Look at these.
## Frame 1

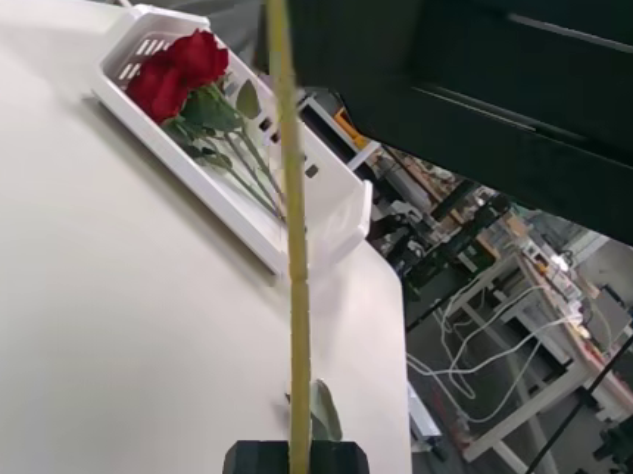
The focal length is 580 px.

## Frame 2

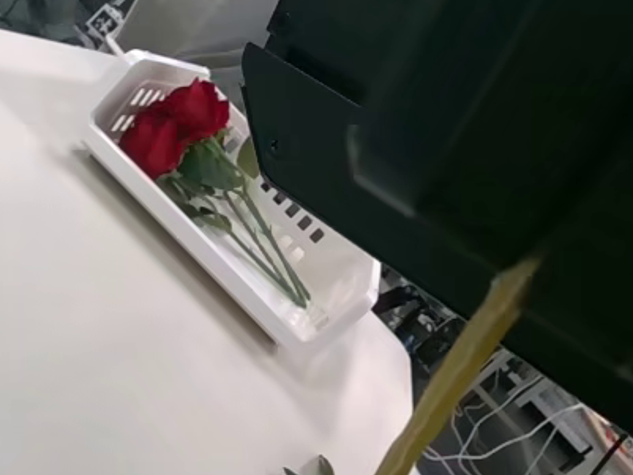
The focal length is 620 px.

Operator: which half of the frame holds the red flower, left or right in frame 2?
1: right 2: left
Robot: 2
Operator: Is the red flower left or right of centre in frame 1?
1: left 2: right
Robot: 1
